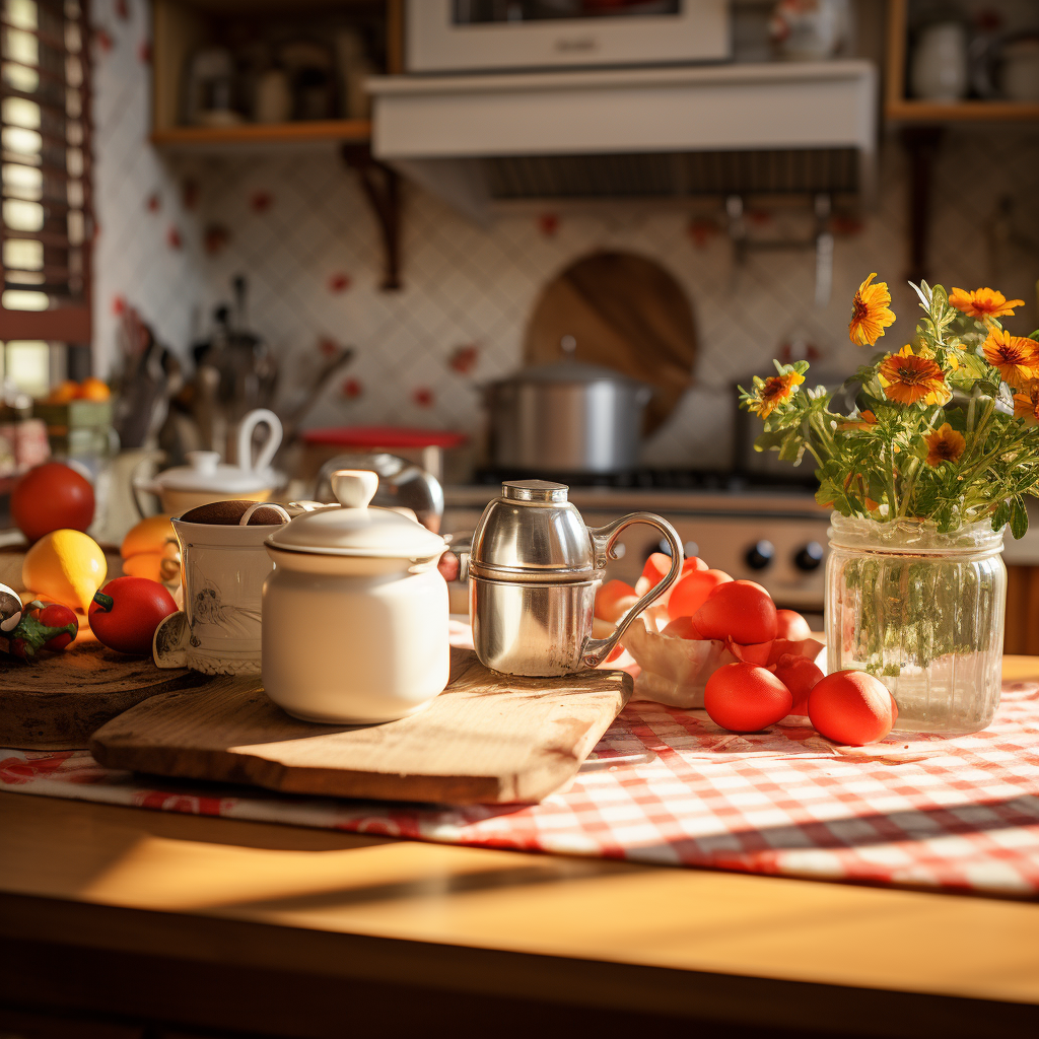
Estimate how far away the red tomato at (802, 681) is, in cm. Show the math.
Opposite edges: (813, 661), (790, 712)
Actual size ~ 4.6 cm
Size in the image = sqrt((813 - 790)**2 + (712 - 661)**2) = 56 px
Focal length ~ 1080 px
Depth = focal length * actual size / size in the image = 1080 * 4.6 / 56 = 88.7 cm
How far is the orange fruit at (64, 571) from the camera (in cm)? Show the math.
Opposite edges: (27, 553), (102, 584)
Actual size ~ 8.1 cm
Size in the image = sqrt((102 - 27)**2 + (584 - 553)**2) = 81 px
Depth = focal length * actual size / size in the image = 1080 * 8.1 / 81 = 108.0 cm
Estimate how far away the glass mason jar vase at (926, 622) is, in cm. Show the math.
Opposite edges: (915, 520), (915, 730)
Actual size ~ 16.4 cm
Size in the image = 730 - 520 = 210 px
Depth = focal length * actual size / size in the image = 1080 * 16.4 / 210 = 84.3 cm
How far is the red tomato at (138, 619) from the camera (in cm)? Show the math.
Opposite edges: (88, 610), (177, 610)
Actual size ~ 7.6 cm
Size in the image = 177 - 88 = 89 px
Depth = focal length * actual size / size in the image = 1080 * 7.6 / 89 = 92.2 cm
